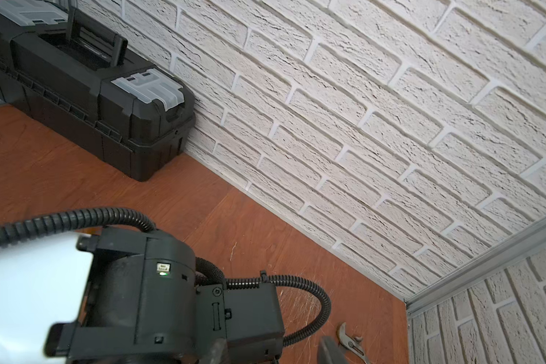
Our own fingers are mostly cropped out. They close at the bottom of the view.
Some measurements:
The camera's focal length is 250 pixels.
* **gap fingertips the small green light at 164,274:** 9.4 cm
